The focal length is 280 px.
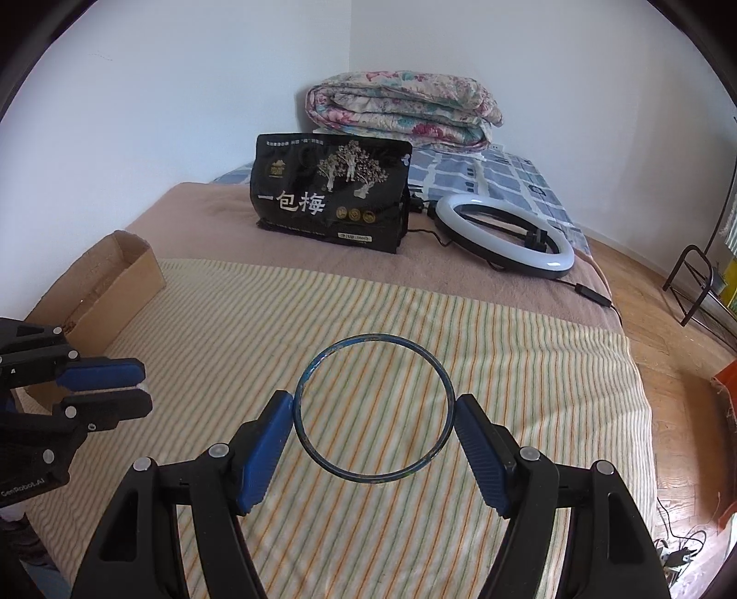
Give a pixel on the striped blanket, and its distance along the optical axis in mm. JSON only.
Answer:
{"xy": [507, 350], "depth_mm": 255}

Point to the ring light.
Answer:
(507, 235)

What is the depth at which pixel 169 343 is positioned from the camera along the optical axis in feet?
0.83

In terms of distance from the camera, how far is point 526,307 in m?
0.32

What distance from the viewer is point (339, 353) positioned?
0.26 metres

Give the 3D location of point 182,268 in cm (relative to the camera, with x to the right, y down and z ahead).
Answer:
(-27.0, -7.5, 33.9)

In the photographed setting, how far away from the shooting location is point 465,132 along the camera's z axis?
0.84 m

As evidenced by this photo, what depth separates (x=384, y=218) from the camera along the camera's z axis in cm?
34.2

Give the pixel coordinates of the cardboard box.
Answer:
[115, 281]

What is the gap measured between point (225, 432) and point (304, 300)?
0.16 meters

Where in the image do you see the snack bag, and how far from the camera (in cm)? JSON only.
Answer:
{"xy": [332, 198], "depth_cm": 35.5}

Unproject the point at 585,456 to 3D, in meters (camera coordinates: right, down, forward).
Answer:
(0.195, 0.123, 0.180)

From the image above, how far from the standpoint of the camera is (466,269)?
35.9 cm

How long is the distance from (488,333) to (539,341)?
0.202 ft

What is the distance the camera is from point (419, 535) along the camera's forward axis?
0.15 metres

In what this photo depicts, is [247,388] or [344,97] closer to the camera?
[247,388]

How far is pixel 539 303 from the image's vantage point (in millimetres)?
321

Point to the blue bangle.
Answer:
[374,410]

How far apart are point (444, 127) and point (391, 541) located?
113.6 centimetres

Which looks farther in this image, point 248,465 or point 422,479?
point 422,479

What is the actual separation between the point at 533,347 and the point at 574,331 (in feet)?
0.26
